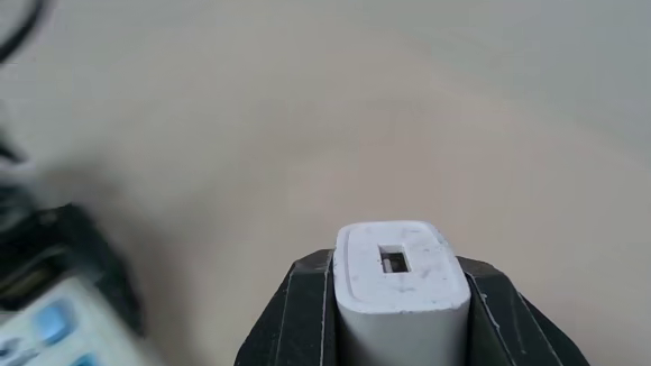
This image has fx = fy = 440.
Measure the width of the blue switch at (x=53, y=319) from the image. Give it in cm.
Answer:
It measures about 1.6 cm.
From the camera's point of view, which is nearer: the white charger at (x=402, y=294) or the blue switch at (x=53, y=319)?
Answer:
It looks like the white charger is nearer.
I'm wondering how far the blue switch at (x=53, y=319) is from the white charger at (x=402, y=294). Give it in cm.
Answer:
About 17.6 cm apart.
